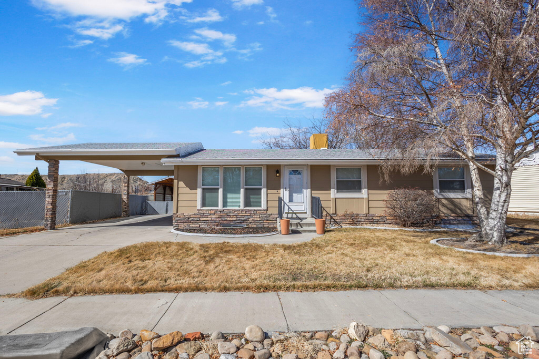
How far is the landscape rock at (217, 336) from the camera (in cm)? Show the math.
Edge pixels: (210, 338), (225, 337)
True span: about 16.5 cm
Span in the image = sqrt((225 - 210)^2 + (338 - 337)^2) = 15 px
Focal length: about 300 px
Depth = focal length * true span / span in the image = 300 * 16.5 / 15 = 330.0 cm
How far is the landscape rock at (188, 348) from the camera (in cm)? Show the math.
Edge pixels: (176, 347), (201, 347)
True span: about 25.0 cm
Span in the image = 201 - 176 = 25 px
Depth = focal length * true span / span in the image = 300 * 25.0 / 25 = 300.0 cm
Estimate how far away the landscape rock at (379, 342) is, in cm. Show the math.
Edge pixels: (369, 337), (389, 347)
True span: about 22.4 cm
Span in the image = sqrt((389 - 369)^2 + (347 - 337)^2) = 22 px
Depth = focal length * true span / span in the image = 300 * 22.4 / 22 = 305.5 cm
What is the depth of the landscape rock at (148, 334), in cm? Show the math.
Edge pixels: (139, 336), (158, 333)
True span: about 19.8 cm
Span in the image = sqrt((158 - 139)^2 + (336 - 333)^2) = 19 px
Depth = focal length * true span / span in the image = 300 * 19.8 / 19 = 312.6 cm
